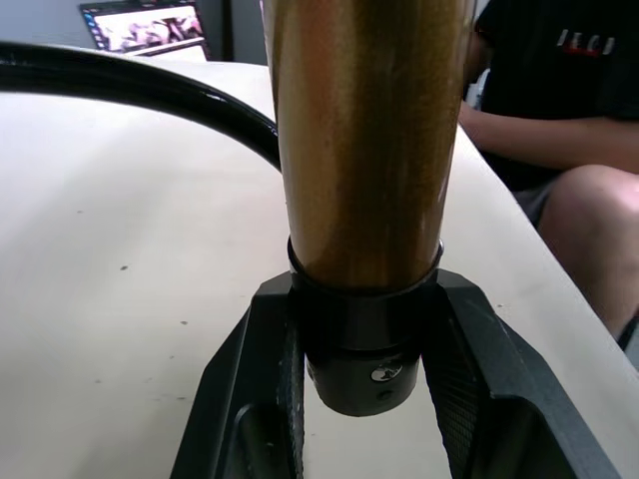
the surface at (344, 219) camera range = 6.0 cm
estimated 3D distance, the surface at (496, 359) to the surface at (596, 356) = 11.6 cm
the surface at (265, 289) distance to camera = 7.9 cm
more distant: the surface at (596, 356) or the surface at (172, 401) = the surface at (596, 356)
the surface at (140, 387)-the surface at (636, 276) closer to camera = the surface at (140, 387)
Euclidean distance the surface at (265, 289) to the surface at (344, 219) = 2.8 cm
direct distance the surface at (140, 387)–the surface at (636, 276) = 54.8 cm
